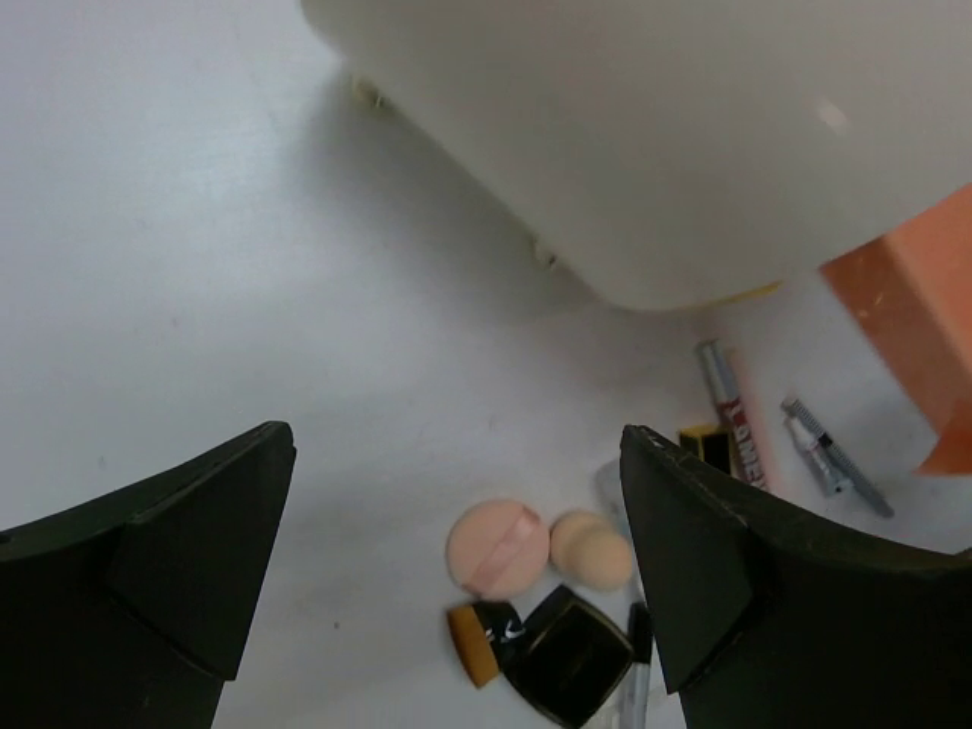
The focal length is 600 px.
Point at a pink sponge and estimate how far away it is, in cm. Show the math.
Pixel: (497, 547)
Endpoints: (447, 549), (549, 549)
Apparent span = 549 − 447 = 102 px
Real span ≈ 6.2 cm
Distance from the camera = focal length × real span ÷ apparent span = 600 × 6.2 ÷ 102 = 36.5 cm
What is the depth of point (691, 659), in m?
0.099
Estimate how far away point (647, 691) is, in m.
0.373
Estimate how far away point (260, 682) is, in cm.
31.0
